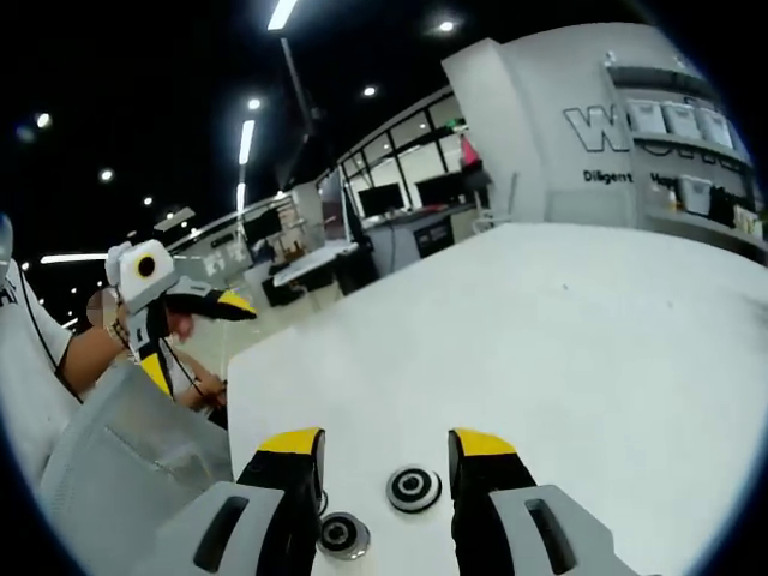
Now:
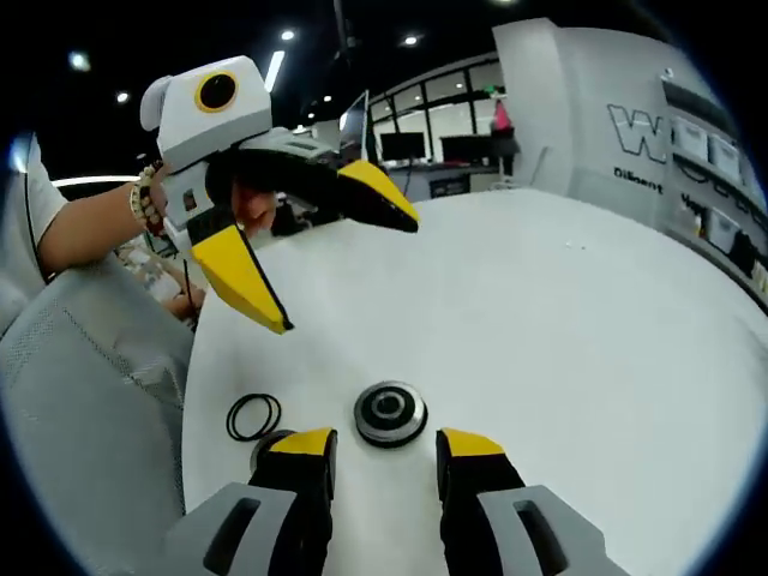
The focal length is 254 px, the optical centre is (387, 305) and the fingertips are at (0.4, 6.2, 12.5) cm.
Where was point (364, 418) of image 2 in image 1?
[394, 494]
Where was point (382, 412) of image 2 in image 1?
[407, 489]
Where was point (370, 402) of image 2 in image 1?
[397, 482]
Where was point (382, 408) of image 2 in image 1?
[407, 486]
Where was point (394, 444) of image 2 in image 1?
[418, 510]
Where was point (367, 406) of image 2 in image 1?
[396, 485]
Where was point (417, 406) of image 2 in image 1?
[432, 481]
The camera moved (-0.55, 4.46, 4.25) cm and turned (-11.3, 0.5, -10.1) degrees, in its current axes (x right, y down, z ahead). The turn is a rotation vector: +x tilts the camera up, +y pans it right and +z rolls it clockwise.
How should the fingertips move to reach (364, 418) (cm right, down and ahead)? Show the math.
In image 1: (394, 494)
Lens distortion: too large to triangulate
Depth: about 13.3 cm
Right of the camera: about -1.3 cm
Down from the camera: about 6.3 cm
From the fingertips = (right, down, depth) - fingertips = (-1.3, 6.3, 13.3) - (0.4, 6.2, 12.5) = (-1.7, 0.1, 0.8) cm
Would the fingertips close on that exact spot? maybe
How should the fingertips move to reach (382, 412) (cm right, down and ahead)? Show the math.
In image 1: (407, 489)
Lens distortion: too large to triangulate
Depth: about 13.3 cm
Right of the camera: about -0.3 cm
Down from the camera: about 5.9 cm
From the fingertips = (right, down, depth) - fingertips = (-0.3, 5.9, 13.3) - (0.4, 6.2, 12.5) = (-0.7, -0.3, 0.8) cm
Would the fingertips close on that exact spot? maybe
